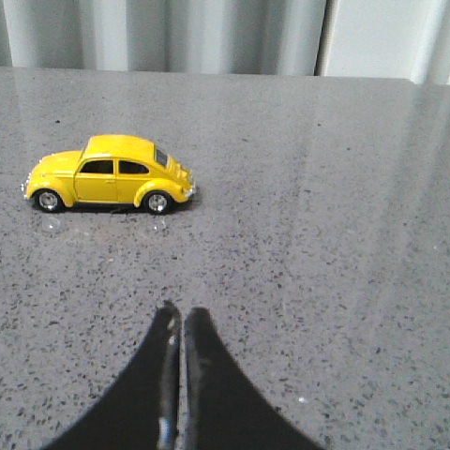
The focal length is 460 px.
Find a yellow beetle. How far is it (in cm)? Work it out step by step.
Position in the image: (119, 169)
Endpoints: (30, 173), (190, 174)
Apparent span = √((190 - 30)² + (174 - 173)²) = 160 px
Real span ≈ 10.4 cm
Distance from the camera = focal length · real span / apparent span = 460 · 10.4 / 160 = 29.9 cm
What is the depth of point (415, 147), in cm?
40.7
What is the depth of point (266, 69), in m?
0.637
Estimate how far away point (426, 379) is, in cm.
18.8
